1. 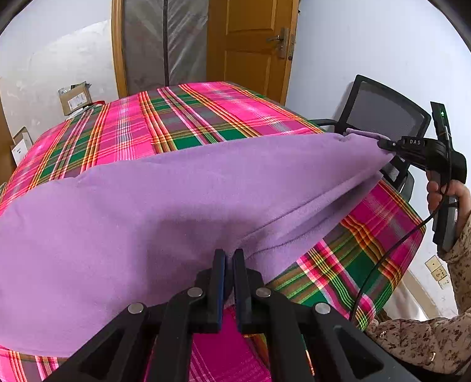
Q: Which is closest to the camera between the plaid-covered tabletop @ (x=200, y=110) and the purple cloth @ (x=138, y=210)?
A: purple cloth
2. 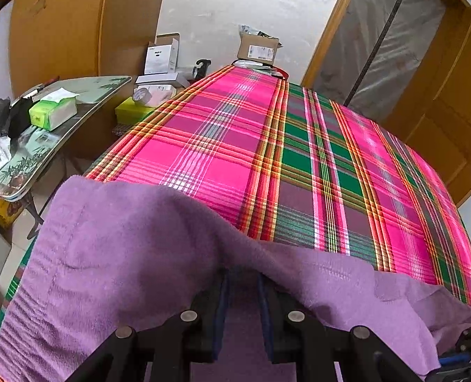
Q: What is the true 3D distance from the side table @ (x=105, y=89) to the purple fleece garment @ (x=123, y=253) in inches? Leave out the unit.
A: 26.9
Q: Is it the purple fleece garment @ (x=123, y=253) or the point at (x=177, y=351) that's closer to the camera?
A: point at (x=177, y=351)
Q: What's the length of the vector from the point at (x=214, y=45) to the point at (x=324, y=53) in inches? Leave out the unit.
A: 24.8
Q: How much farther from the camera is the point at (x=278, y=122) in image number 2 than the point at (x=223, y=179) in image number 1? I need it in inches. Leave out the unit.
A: 5.1
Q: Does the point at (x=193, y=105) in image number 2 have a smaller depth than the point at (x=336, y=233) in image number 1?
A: No.
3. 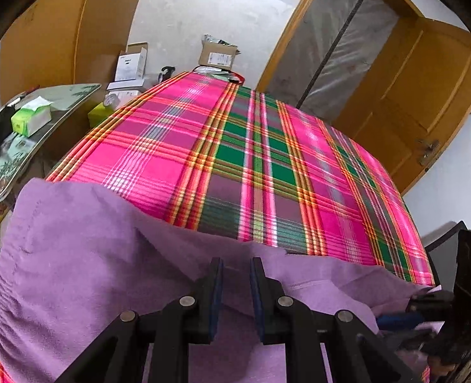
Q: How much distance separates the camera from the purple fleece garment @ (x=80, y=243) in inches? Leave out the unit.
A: 3.4
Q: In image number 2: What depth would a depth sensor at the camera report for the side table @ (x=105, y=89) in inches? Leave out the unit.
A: 21.4
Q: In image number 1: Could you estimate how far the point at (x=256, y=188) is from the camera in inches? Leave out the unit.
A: 6.8
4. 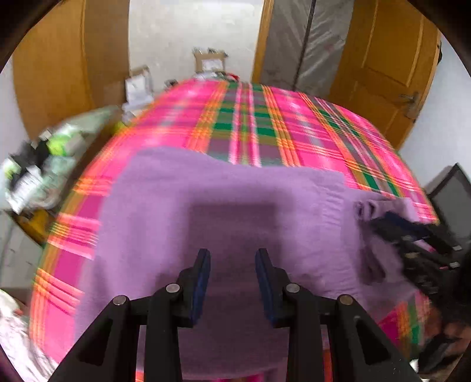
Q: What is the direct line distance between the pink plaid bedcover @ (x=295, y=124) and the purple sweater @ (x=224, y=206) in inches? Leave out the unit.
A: 11.4
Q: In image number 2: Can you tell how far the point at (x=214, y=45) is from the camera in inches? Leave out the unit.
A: 41.5
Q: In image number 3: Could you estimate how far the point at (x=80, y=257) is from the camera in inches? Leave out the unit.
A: 3.3
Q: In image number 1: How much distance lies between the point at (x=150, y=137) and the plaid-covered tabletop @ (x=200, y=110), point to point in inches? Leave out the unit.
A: 5.6
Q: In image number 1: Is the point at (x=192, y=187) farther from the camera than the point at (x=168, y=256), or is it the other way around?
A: point at (x=192, y=187)
